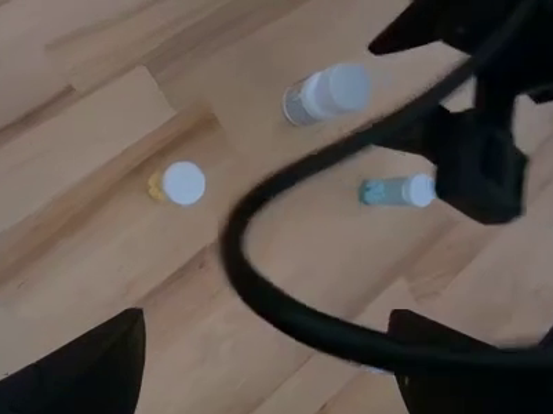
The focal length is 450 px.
Question: If a sheet slid horizontally across the camera's lens and covered the white bottle at pixel [331, 94] before the white cap at pixel [184, 177], which side did it come in from, right or left?
Answer: Right

Question: Suppose the picture is mirrored top-to-bottom. Is the white cap at pixel [184, 177] then to the right or left of the white bottle at pixel [331, 94]?
Answer: Left

Question: Compared with the white bottle at pixel [331, 94], does the white cap at pixel [184, 177] have more room between it and the photo's bottom edge?
Answer: No

